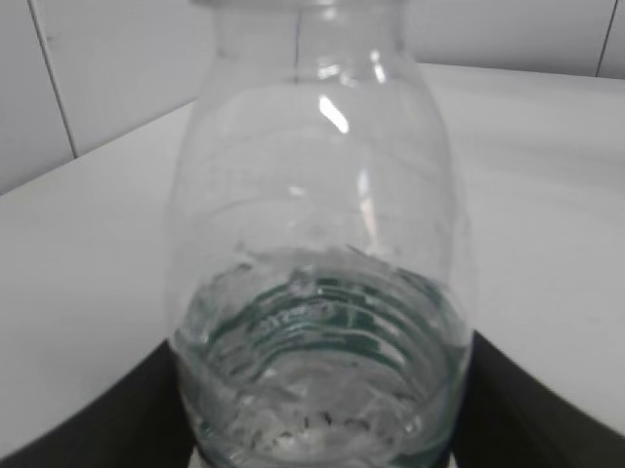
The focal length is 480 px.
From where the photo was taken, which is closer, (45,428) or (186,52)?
(45,428)

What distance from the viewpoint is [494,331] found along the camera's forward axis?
0.221m

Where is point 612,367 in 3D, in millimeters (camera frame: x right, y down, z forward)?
(125, 62, 202)

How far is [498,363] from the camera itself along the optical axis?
0.314ft

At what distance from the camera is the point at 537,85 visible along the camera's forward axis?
53.2cm

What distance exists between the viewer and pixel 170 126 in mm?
457

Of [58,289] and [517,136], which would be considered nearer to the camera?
[58,289]

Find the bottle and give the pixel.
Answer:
[318, 262]

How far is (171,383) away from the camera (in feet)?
0.306

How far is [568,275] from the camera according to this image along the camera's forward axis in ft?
0.831

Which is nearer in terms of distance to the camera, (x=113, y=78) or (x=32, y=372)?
(x=32, y=372)

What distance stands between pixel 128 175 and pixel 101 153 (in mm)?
56

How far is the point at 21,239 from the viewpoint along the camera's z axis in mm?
301

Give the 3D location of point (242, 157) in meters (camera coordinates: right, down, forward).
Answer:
(-0.055, -0.048, 0.377)

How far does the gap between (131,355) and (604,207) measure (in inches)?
11.46

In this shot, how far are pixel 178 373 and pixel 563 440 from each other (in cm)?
6.9

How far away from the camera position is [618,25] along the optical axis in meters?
0.540

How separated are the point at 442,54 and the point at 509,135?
288 mm
